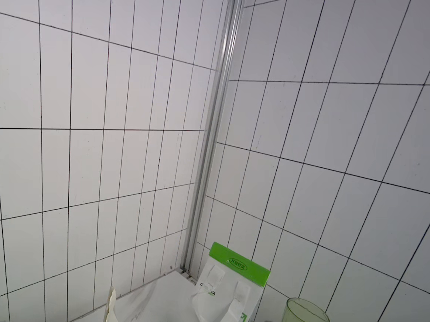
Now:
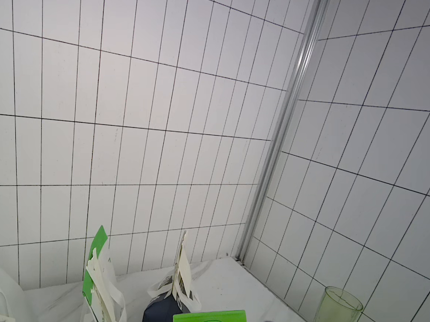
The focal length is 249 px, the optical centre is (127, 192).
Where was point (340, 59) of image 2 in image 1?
[271, 28]
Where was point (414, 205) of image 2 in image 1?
[369, 194]
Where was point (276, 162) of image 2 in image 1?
[213, 155]
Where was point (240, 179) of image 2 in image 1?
[176, 180]
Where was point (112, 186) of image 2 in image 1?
[0, 223]
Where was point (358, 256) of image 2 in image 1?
[312, 256]
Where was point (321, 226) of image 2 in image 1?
[269, 225]
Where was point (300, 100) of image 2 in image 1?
[231, 81]
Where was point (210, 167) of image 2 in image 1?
[140, 171]
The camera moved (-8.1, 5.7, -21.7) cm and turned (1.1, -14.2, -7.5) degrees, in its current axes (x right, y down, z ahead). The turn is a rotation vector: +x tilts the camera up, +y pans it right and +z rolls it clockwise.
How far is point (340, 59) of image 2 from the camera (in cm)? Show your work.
Match in image 1: (271, 28)
Lens distortion: small, but non-square pixels can throw off triangulation
Estimated depth ≈ 72.2 cm
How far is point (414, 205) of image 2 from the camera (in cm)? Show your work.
Match in image 1: (369, 194)
Lens distortion: small
Without the rotation = (369, 194) rotated by (-1.1, 14.2, 7.5) degrees = (528, 249)
Parallax in x = 528 - 414 = 114 px
Pixels from centre = 528 - 127 = 401 px
Depth = (focal length × move right - pixels from centre × move ahead) / parallax = (249 × (-8.1) - 401 × (-21.7)) / 114 = (-2016.9 - (-8701.7)) / 114 = 6684.8 / 114 = 58.6 cm
